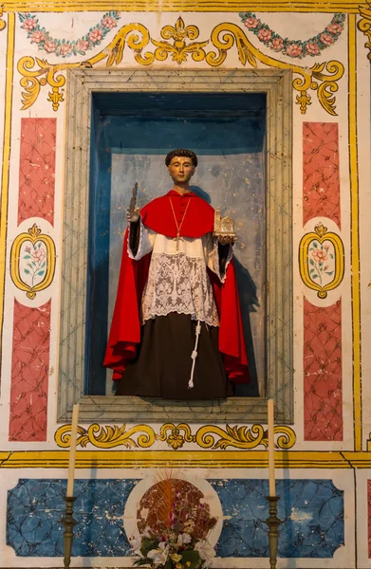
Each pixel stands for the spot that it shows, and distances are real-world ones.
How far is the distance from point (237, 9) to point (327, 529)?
9.22ft

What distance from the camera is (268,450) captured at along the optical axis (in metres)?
4.92

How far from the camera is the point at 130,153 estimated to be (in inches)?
240

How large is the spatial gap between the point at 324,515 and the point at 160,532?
82cm

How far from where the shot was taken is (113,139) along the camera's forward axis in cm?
610

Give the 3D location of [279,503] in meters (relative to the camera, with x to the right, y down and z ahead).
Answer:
(0.46, 1.08, 5.18)

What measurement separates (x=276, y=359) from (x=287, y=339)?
12cm

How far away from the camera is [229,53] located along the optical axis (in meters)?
5.71

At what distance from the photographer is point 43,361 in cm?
538

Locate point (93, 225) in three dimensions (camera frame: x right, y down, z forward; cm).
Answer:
(-51, -33, 586)

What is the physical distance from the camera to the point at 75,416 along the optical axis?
16.4 ft

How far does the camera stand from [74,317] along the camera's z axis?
5.44 m

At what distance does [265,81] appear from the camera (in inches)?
223

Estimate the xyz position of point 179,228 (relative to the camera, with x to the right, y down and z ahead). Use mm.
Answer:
(-31, -305, 5672)

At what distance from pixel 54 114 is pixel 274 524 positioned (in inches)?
96.5

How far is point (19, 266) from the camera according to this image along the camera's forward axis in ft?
18.0

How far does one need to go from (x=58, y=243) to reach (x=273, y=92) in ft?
4.65

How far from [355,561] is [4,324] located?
2126mm
